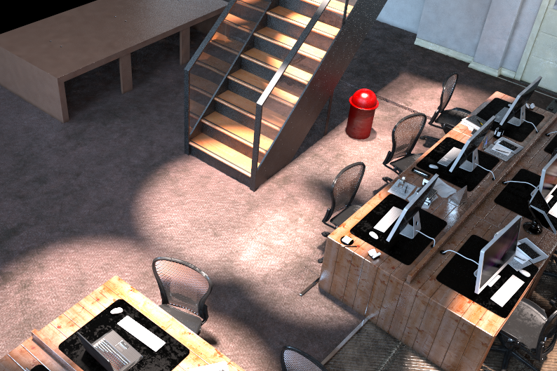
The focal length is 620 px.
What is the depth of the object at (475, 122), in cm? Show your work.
Opposite edges: (460, 122), (487, 122)
True size ≈ 34.7 cm
Size in the image = 487 - 460 = 27 px
Depth = focal length · true size / size in the image = 620 · 34.7 / 27 = 796.8 cm
